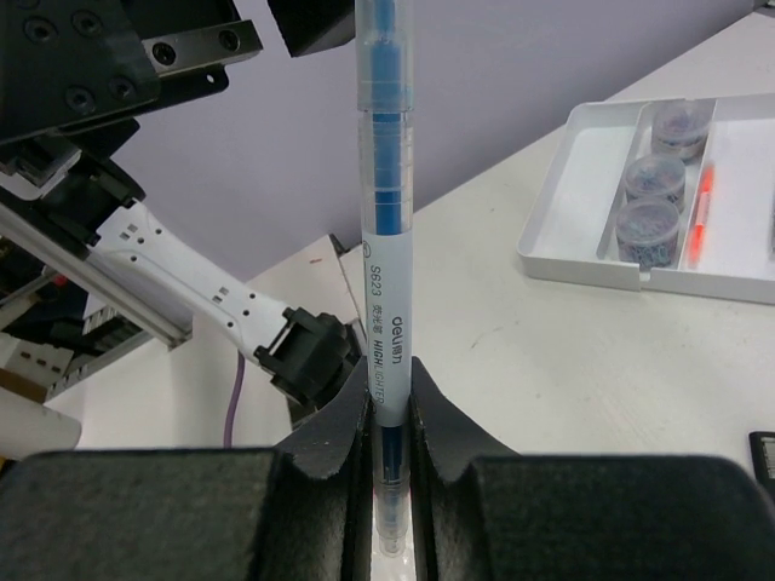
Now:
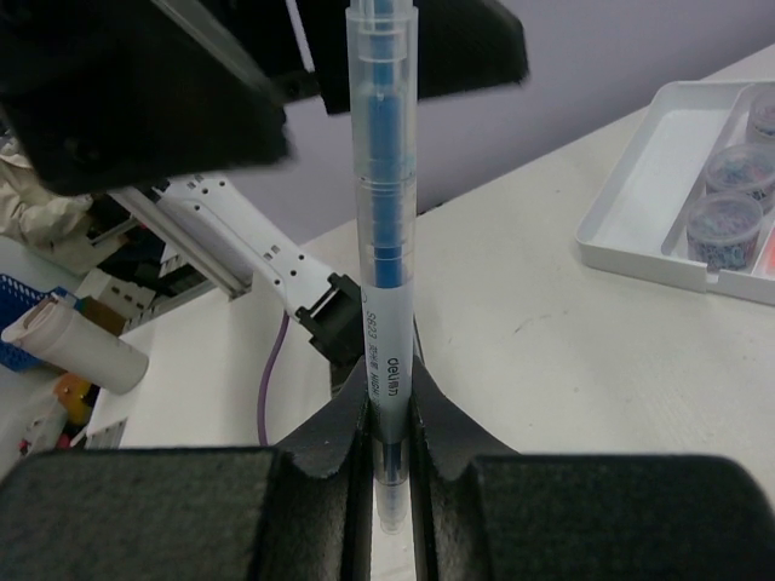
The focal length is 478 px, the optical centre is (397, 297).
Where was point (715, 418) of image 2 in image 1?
[667, 404]
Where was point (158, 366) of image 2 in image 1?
[93, 430]
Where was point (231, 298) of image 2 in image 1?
[171, 348]
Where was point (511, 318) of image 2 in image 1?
[466, 335]
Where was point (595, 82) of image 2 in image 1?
[513, 107]
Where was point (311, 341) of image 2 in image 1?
[273, 381]
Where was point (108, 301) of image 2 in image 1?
[17, 369]
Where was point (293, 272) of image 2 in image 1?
[246, 312]
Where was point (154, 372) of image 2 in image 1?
[89, 437]
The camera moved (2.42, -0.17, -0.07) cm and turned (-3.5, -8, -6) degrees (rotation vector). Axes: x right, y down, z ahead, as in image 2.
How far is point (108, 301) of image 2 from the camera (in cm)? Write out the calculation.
Match in image 1: (17, 369)
Lens distortion: small
Corrected for the turn = (17, 369) rotated by (3.5, 8, 6) degrees = (114, 301)
Parallax in x = 114 - 108 = 6 px, too small to triangulate
Depth ≈ 239.6 cm
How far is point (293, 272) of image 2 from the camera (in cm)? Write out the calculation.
Match in image 1: (246, 312)
Lens distortion: small
Corrected for the turn = (246, 312) rotated by (3.5, 8, 6) degrees = (317, 271)
Parallax in x = 317 - 293 = 24 px
Pixels from centre = 317 - 397 = -80 px
Depth = (focal length × move right - pixels from centre × move ahead) / parallax = (478 × 2.42 - (-80) × (-0.07)) / 24 = (1156.76 - 5.6) / 24 = 1151.16 / 24 = 48.0 cm
